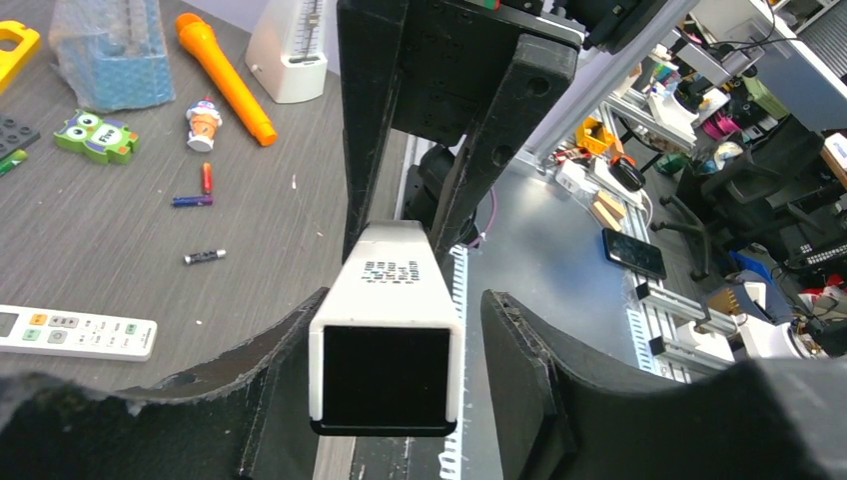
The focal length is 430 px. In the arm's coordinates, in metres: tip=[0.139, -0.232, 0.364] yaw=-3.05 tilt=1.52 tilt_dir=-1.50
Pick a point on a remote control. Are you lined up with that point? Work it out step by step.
Remote control: pixel (39, 330)
Spot straight below the gripper: (262, 464)
Gap right in the image ≈ -0.210 m
Gap up in the image ≈ 0.086 m
Image right, in the arm's axes = (cos(yaw), sin(yaw)) = (cos(-3.05), sin(-3.05)) = (-0.996, -0.091)
Image up, in the arm's axes = (-sin(yaw), cos(yaw)) = (0.091, -0.996)
Move = gap right × image right + gap up × image up = -0.210 × (-0.996, -0.091) + 0.086 × (0.091, -0.996) = (0.217, -0.067) m
Goal = tip + move = (0.139, -0.232) + (0.217, -0.067) = (0.356, -0.299) m
Distance to move = √(0.217² + (-0.067)²) = 0.227 m
Lined up (within 0.02 m)? 0.227 ≥ 0.02, so no
